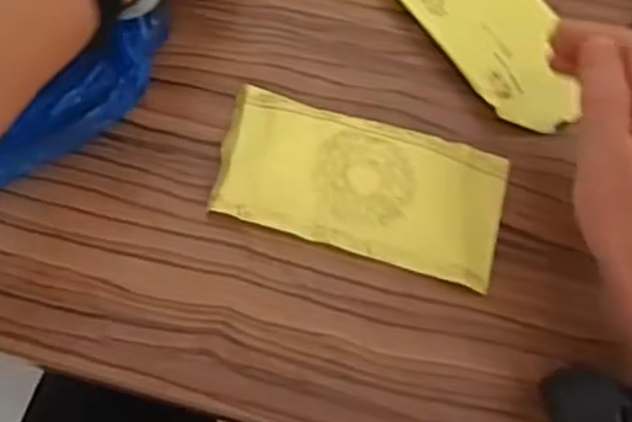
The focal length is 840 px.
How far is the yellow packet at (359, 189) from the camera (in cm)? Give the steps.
Edge pixels: (221, 143), (498, 226)
Real size ~ 16.9 cm
Size in pixels = sqrt((498 - 221)**2 + (226 - 143)**2) = 289 px
Depth = focal length * real size / size in pixels = 840 * 16.9 / 289 = 49.1 cm
